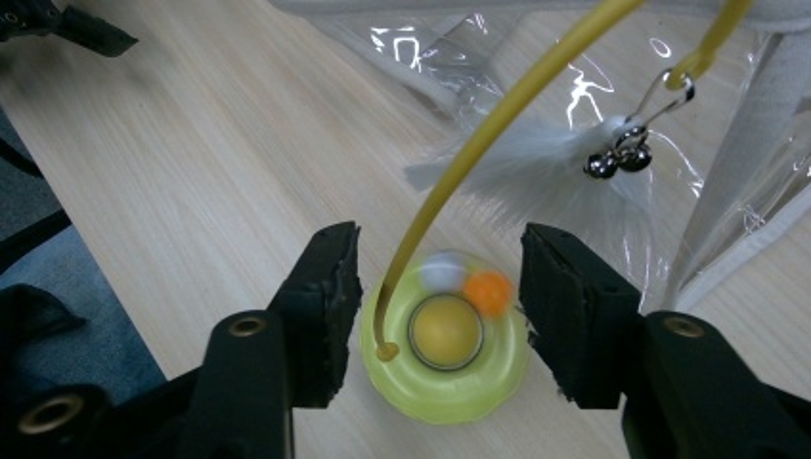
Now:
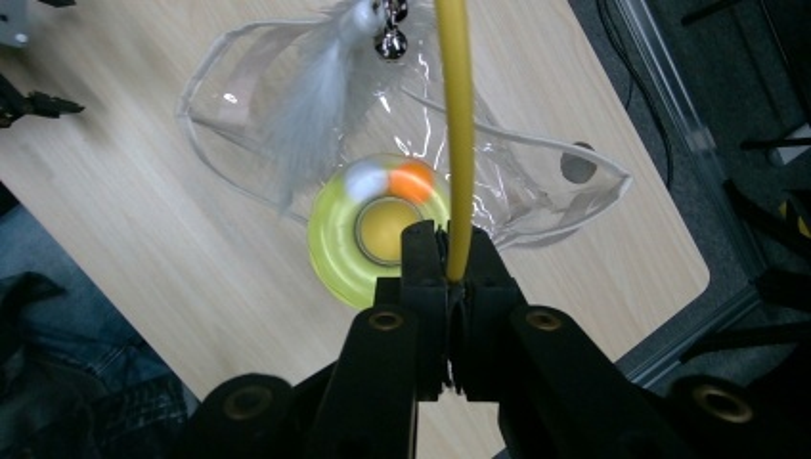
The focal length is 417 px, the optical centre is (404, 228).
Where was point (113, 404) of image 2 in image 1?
out of view
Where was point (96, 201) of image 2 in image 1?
[141, 183]
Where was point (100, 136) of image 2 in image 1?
[158, 99]
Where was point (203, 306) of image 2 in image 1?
hidden
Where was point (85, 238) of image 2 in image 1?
[119, 236]
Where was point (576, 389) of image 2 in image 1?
on the gripper
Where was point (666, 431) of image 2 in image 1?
on the gripper
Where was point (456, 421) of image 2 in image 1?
out of view
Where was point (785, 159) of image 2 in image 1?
out of view
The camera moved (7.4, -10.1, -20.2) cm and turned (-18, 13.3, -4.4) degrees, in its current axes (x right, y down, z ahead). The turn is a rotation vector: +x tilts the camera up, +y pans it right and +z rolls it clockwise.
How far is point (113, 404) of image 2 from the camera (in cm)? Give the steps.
Same point in image 1: out of view, so can't triangulate
Depth by eye ≈ 43.7 cm
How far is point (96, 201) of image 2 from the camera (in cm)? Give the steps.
Same point in image 1: (141, 183)
Lens distortion: small
Corrected for the turn = (141, 183) rotated by (18, -13.3, 4.4) degrees = (-53, -20)
Disparity in y = -20 - 201 = -221 px
Pixels from centre = -20 - 228 = -248 px
Depth = (focal length · move down - pixels from centre · move ahead) / disparity = (417 · (-10.1) - (-248) · (-20.2)) / (-221) = (-4211.7 - 5009.6) / (-221) = -9221.3 / (-221) = 41.7 cm
